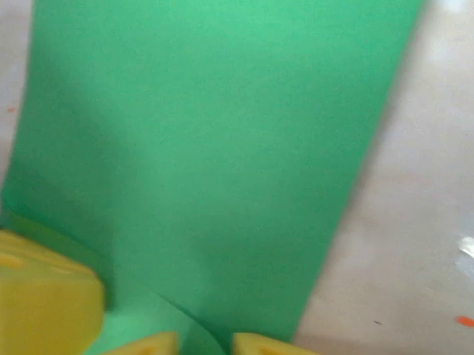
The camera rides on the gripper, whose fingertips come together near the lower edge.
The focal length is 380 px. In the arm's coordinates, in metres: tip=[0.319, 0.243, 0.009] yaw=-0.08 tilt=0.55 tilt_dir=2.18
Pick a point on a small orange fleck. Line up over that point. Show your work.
Small orange fleck: pixel (468, 322)
Where the gripper would land: (208, 349)
Offset right in the image ≈ 0.054 m
Offset up in the image ≈ 0.012 m
Image right, in the arm's axes = (cos(yaw), sin(yaw)) = (cos(-0.08), sin(-0.08)) = (0.997, -0.080)
Image up, in the arm's axes = (-sin(yaw), cos(yaw)) = (0.080, 0.997)
Move = offset right * image right + offset up * image up = 0.054 * (0.997, -0.080) + 0.012 * (0.080, 0.997) = (0.055, 0.008) m
Goal = tip + move = (0.319, 0.243) + (0.055, 0.008) = (0.374, 0.251) m
Length of the move = sqrt(0.055^2 + 0.008^2) = 0.056 m
Already lined up (within 0.02 m)? 0.056 >= 0.02, so no
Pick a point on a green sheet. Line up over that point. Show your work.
Green sheet: pixel (200, 114)
Where the gripper would land: (208, 349)
Offset right in the image ≈ -0.002 m
Offset up in the image ≈ 0.057 m
Image right, in the arm's axes = (cos(yaw), sin(yaw)) = (cos(-0.08), sin(-0.08)) = (0.997, -0.080)
Image up, in the arm's axes = (-sin(yaw), cos(yaw)) = (0.080, 0.997)
Move = offset right * image right + offset up * image up = -0.002 * (0.997, -0.080) + 0.057 * (0.080, 0.997) = (0.003, 0.057) m
Goal = tip + move = (0.319, 0.243) + (0.003, 0.057) = (0.322, 0.300) m
Length of the move = sqrt(0.003^2 + 0.057^2) = 0.057 m
Already lined up (within 0.02 m)? 0.057 >= 0.02, so no
